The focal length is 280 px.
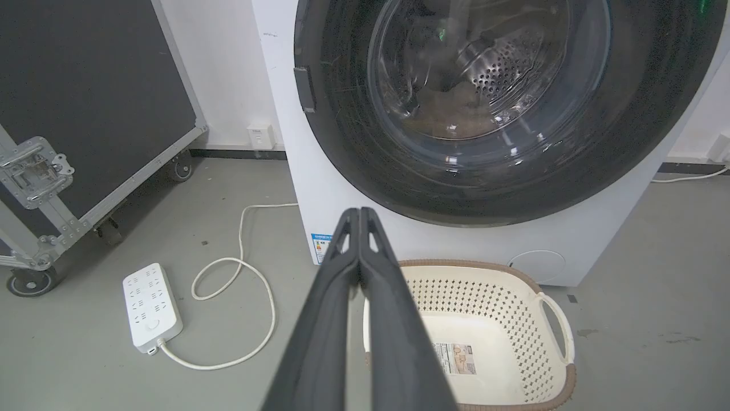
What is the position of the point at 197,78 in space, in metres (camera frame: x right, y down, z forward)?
(-0.627, -0.460, 1.044)

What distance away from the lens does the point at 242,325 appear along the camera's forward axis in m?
0.621

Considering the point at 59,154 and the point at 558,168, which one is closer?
the point at 558,168

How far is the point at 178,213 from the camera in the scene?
3.172 ft

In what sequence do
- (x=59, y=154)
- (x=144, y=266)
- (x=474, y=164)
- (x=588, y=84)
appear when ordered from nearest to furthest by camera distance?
(x=588, y=84) < (x=474, y=164) < (x=59, y=154) < (x=144, y=266)

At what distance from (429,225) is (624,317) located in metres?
0.478

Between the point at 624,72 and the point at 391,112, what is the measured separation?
0.297 m

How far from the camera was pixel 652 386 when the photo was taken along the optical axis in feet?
1.530

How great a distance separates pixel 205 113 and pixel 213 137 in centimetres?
11.0

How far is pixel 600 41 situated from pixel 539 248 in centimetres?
37.3

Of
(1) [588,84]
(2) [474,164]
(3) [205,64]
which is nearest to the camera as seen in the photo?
(1) [588,84]

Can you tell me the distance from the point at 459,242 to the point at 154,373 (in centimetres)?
67.9

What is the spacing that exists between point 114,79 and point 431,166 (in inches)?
35.54

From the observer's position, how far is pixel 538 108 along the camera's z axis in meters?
0.397

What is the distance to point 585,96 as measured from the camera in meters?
0.355

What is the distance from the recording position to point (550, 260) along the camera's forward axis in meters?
0.562

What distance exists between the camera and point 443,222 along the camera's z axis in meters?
0.485

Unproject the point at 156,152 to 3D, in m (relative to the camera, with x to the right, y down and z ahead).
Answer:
(-0.692, -0.157, 0.922)

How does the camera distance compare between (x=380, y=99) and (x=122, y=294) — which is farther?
(x=122, y=294)

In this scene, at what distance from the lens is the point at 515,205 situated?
435mm

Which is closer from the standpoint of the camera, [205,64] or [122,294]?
[122,294]

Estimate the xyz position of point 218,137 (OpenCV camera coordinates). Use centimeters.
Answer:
(-62.4, -26.8, 120.0)

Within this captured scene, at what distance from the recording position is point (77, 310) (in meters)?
0.675
